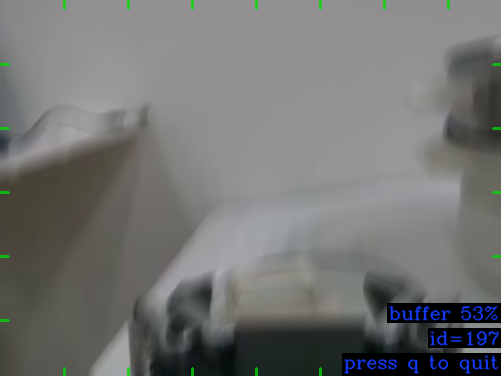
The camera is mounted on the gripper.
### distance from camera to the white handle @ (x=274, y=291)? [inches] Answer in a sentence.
The estimated depth of the white handle @ (x=274, y=291) from the camera is 13.5 in.

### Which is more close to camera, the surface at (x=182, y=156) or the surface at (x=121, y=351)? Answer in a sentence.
Looking at the surface at (x=182, y=156) and the surface at (x=121, y=351), what sits nearer the lens is the surface at (x=121, y=351).

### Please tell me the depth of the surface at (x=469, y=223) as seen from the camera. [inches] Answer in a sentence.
Judging by eye, the surface at (x=469, y=223) is 14.3 in from the camera.

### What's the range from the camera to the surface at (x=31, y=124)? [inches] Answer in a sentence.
In camera coordinates, the surface at (x=31, y=124) has a depth of 31.5 in.

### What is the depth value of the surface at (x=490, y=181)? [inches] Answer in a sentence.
The picture puts the surface at (x=490, y=181) at a depth of 12.4 in.

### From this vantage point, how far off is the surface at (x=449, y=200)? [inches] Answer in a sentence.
The surface at (x=449, y=200) appears at a camera distance of 22.4 in.

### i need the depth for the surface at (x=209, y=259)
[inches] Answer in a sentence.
The depth of the surface at (x=209, y=259) is 21.8 in.

